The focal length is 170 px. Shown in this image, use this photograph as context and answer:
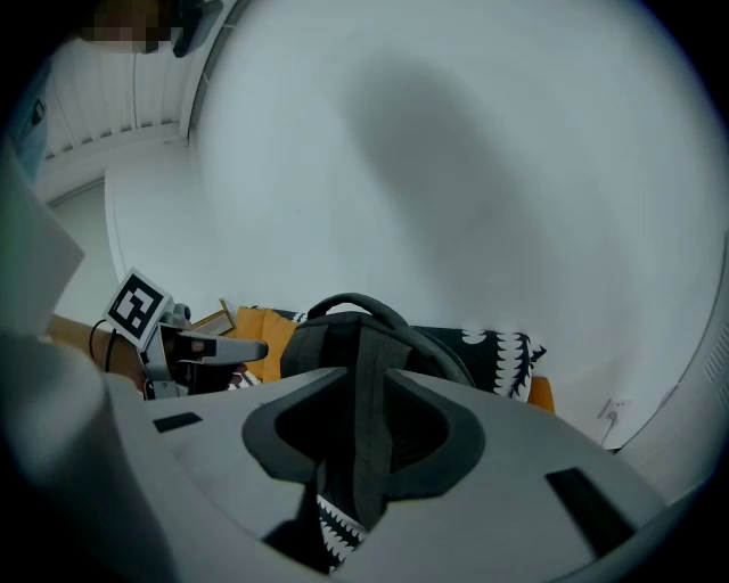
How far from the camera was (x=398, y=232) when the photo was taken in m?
0.348

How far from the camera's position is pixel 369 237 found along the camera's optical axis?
39.0 centimetres

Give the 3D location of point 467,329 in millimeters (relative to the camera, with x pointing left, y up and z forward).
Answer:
(-214, -90, 328)

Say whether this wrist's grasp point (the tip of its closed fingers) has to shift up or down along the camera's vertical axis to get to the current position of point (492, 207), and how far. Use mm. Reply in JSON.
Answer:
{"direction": "up", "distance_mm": 184}

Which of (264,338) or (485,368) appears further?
(264,338)

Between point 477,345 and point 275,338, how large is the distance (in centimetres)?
71.0

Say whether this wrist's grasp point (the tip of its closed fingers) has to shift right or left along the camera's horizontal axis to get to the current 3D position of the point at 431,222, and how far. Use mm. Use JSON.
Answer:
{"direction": "right", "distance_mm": 129}

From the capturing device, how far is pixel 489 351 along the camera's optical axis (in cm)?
26.4

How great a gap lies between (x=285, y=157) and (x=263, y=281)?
603 mm

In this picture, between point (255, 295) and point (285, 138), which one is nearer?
point (285, 138)

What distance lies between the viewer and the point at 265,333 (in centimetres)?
71.4

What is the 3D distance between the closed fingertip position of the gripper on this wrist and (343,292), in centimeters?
40.8

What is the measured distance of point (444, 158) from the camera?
9.49 inches

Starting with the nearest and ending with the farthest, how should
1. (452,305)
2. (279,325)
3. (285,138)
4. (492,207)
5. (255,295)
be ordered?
(492,207), (452,305), (285,138), (279,325), (255,295)

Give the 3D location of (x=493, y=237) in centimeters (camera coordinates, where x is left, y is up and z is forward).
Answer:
(-21.7, 8.5, 24.9)

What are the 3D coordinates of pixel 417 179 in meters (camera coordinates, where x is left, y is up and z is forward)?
(-0.095, 0.200, 0.283)

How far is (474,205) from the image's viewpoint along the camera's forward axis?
0.248 meters

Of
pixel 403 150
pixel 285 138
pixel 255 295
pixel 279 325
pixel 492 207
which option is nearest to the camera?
pixel 492 207

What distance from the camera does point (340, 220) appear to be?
1.370 feet

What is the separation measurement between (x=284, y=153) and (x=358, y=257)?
0.420 m

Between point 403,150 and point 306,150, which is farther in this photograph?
point 306,150

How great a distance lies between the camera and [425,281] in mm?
354

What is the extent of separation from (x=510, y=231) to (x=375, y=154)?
0.294 meters

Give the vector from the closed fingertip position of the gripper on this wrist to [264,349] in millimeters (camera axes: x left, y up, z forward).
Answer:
(119, -24, 83)

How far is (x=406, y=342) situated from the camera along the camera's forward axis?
0.151 meters

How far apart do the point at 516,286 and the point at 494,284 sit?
0.131 feet

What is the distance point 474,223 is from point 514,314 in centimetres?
18.9
